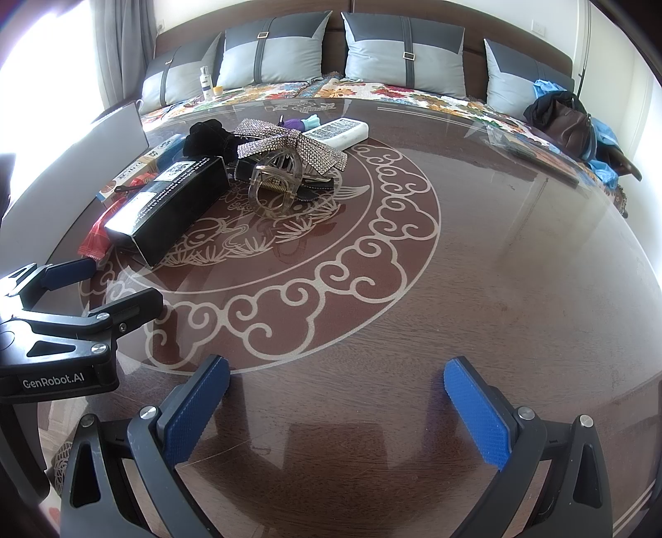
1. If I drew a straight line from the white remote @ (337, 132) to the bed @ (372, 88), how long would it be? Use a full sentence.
A string stretched from the white remote @ (337, 132) to the bed @ (372, 88) would measure 79.2 cm.
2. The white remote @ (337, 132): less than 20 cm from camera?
No.
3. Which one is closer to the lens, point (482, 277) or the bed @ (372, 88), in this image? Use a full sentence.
Between point (482, 277) and the bed @ (372, 88), the lens is nearest to point (482, 277).
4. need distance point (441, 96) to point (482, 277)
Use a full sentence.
The distance of point (441, 96) from point (482, 277) is about 108.7 cm.
